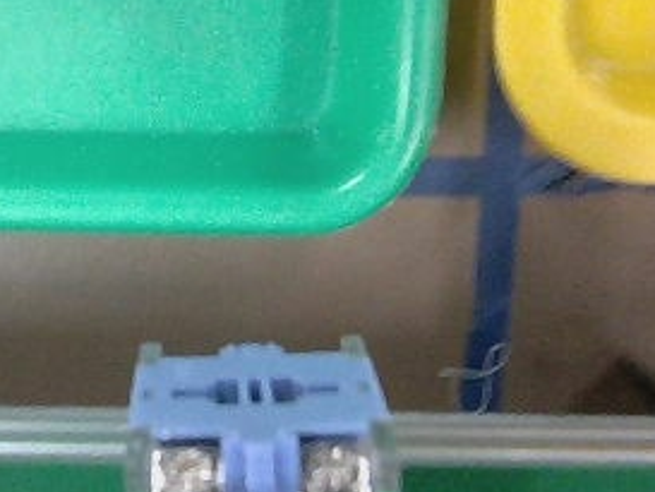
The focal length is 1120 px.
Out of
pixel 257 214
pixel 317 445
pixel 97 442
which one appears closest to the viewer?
pixel 317 445

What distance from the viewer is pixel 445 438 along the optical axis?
23.1cm

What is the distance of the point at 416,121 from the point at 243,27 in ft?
0.16

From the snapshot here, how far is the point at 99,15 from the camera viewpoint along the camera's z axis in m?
0.27

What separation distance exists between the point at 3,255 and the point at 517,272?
0.13 meters

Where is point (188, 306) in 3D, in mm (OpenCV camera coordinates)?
(-35, 15, 282)

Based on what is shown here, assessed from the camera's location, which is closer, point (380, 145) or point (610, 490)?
point (610, 490)

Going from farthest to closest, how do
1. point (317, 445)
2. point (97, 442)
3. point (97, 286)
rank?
point (97, 286) → point (97, 442) → point (317, 445)

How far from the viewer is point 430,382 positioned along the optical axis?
0.29m

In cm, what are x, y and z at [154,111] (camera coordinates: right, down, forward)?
(-4.2, -3.3, 27.0)

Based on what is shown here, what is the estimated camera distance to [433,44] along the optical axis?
25.2 centimetres

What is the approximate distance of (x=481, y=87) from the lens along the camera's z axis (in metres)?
0.28

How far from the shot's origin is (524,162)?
284mm

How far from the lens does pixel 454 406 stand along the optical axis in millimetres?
294

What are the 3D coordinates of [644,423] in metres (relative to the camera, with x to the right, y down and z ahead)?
(0.066, 0.038, 0.247)

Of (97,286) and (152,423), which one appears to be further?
(97,286)

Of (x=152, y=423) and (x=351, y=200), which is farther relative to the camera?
(x=351, y=200)

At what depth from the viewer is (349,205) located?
254 mm

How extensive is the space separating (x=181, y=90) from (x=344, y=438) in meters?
0.15

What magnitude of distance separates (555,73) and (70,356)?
135mm

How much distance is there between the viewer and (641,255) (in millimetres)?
292

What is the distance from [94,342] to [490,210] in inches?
4.13

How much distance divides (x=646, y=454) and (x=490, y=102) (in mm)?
95
